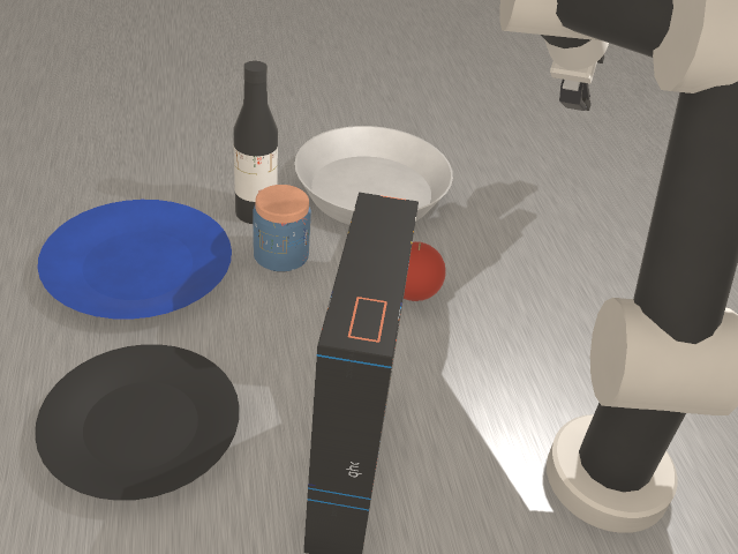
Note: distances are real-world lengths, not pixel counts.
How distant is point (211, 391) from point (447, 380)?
0.277m

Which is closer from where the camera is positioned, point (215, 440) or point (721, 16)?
point (721, 16)

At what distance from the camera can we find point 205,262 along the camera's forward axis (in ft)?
3.483

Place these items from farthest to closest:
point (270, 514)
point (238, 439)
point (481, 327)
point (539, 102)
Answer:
point (539, 102)
point (481, 327)
point (238, 439)
point (270, 514)

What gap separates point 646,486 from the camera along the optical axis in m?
0.821

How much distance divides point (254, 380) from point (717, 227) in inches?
20.66

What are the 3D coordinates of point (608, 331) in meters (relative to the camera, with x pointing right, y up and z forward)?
(0.221, -0.051, 0.739)

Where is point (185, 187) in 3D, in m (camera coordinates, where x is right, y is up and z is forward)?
(-0.277, 0.134, 1.202)

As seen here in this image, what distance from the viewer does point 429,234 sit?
116.7 centimetres

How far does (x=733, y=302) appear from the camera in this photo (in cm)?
111.1

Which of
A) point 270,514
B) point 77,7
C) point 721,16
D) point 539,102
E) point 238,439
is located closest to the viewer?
point 721,16

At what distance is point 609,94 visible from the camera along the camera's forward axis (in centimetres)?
156.0

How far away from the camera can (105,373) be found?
90.0 centimetres

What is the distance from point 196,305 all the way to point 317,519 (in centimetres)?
38.1

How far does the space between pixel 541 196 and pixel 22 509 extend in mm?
860

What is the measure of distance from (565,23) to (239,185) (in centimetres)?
51.6

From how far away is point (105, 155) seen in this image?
4.094 ft

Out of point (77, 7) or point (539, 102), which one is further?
point (77, 7)

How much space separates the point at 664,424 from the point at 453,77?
97.1 cm

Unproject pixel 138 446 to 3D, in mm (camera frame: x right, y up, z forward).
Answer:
(-242, -178, 840)

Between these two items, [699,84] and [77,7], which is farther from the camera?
[77,7]

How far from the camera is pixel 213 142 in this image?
4.275 feet

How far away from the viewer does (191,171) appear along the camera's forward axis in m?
1.236
